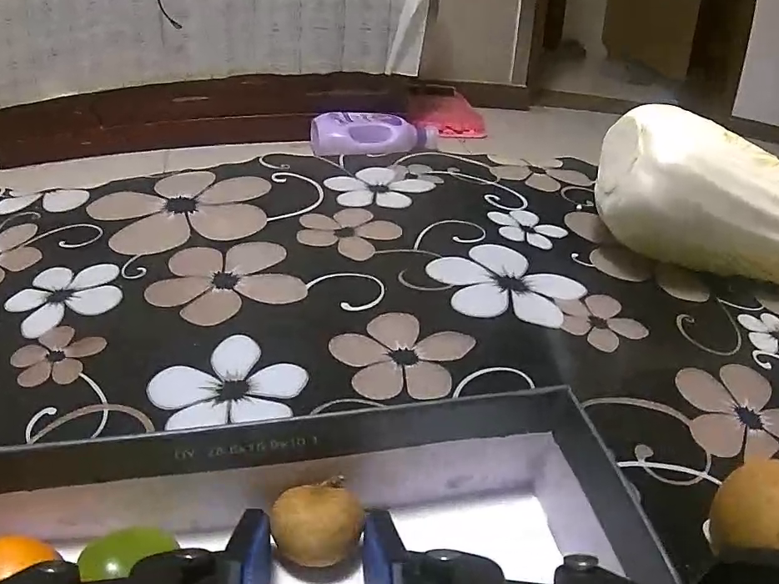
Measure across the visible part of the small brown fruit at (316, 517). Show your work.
True size ≈ 2.4 cm
Edges: (309, 483), (328, 569)
Size in the image = sqrt((328 - 309)^2 + (569 - 483)^2) = 88 px
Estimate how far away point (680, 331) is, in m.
0.265
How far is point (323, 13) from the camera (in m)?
1.364
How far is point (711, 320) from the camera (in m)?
0.273
